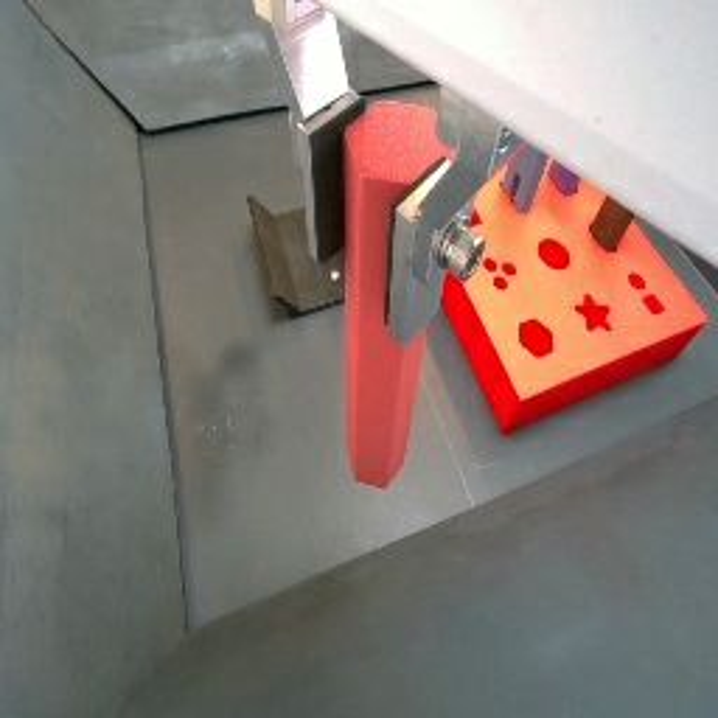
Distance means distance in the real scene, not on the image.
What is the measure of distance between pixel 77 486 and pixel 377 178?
0.992 feet

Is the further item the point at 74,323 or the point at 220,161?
the point at 220,161

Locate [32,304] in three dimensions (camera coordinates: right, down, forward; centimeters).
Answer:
(-26.0, -3.3, 35.3)

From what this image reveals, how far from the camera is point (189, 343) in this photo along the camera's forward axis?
0.452 m

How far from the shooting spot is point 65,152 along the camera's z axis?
0.467 m

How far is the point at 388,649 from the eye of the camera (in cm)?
26.5

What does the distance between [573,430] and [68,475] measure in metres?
0.441

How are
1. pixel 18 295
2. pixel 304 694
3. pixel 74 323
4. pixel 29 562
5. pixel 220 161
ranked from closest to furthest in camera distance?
1. pixel 304 694
2. pixel 29 562
3. pixel 18 295
4. pixel 74 323
5. pixel 220 161

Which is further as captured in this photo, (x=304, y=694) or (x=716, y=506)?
(x=716, y=506)

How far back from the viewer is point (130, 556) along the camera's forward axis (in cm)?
32.1

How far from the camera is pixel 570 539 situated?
1.024 feet

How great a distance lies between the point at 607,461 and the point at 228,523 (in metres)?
0.341

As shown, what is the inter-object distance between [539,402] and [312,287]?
0.249 meters

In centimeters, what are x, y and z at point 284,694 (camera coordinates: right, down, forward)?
(-3.9, 14.7, 25.3)

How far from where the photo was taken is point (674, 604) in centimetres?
24.1

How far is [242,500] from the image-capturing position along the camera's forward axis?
384mm

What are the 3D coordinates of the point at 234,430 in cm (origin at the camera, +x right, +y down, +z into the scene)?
(-11.0, 5.1, 41.3)

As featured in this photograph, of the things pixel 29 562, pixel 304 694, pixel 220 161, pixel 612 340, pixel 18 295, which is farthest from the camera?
pixel 220 161

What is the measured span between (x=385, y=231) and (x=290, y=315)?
352 mm

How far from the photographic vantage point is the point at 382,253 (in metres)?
0.138

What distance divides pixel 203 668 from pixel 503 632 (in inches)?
7.60

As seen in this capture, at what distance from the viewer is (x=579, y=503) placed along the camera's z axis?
1.144ft

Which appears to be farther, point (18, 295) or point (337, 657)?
point (18, 295)
